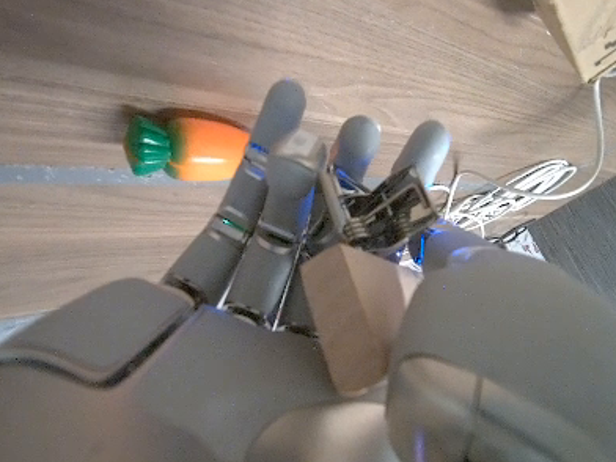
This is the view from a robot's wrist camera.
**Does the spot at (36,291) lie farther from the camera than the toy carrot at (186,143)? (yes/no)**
Yes.

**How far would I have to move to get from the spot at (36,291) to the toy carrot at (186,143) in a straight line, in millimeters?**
About 280 mm, straight-line.

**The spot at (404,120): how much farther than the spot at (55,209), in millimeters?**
Roughly 44 mm.

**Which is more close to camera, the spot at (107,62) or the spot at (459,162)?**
The spot at (107,62), it seems.

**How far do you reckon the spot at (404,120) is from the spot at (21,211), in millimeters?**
Roughly 310 mm.

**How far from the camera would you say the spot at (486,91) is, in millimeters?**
About 321 mm from the camera.

